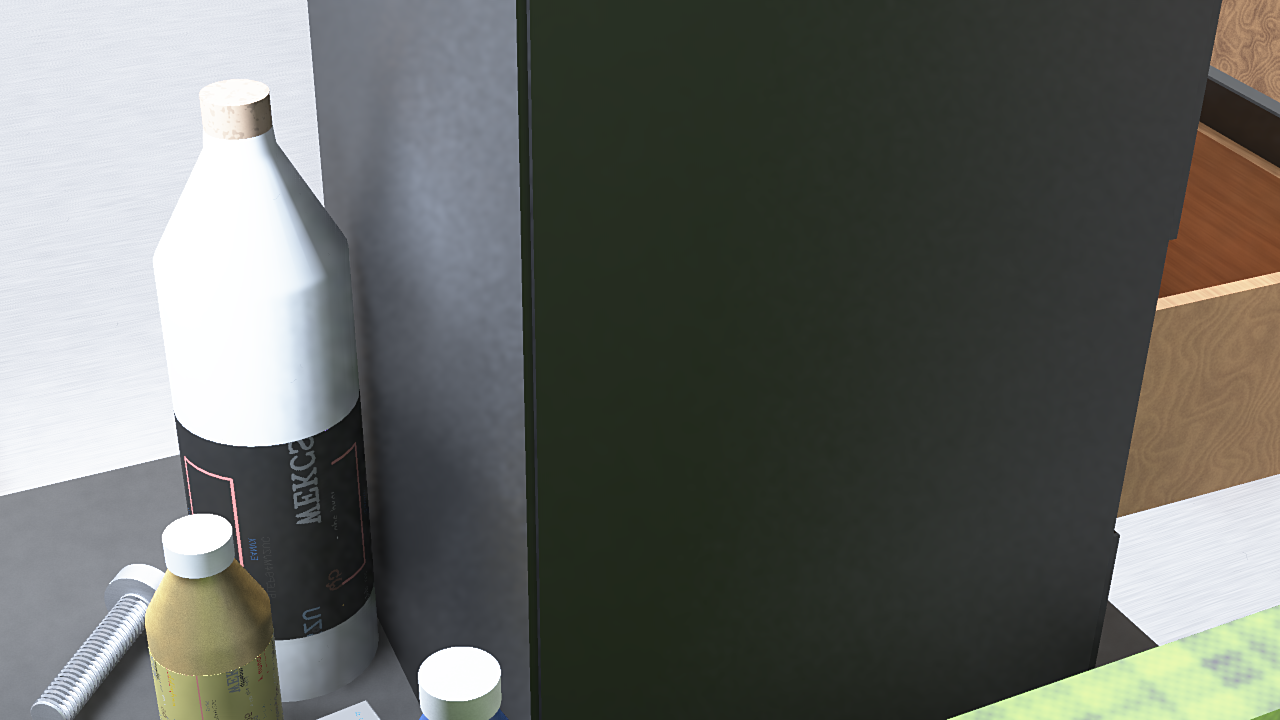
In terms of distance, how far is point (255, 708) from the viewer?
0.81 meters

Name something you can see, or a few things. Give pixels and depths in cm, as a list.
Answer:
- bolt (101,644): 89.8 cm

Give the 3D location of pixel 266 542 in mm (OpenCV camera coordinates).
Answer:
(-178, 87, 852)

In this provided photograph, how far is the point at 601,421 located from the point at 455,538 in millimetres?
146

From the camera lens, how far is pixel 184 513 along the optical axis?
3.411ft

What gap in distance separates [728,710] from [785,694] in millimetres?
27

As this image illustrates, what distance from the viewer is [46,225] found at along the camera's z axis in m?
2.96

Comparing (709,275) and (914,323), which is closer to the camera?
(709,275)

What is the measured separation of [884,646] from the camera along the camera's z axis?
0.77 metres

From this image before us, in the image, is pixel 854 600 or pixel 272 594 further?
pixel 272 594

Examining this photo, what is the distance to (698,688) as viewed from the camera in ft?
2.40

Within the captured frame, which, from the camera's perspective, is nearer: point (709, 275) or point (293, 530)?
point (709, 275)

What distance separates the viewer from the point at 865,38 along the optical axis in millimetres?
610

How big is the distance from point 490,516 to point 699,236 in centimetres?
15.4

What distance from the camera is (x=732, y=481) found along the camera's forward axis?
0.68 m

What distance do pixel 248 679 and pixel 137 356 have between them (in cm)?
189.5

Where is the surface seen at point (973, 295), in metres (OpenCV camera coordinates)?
(0.128, -0.025, 0.688)

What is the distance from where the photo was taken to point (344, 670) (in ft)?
2.99
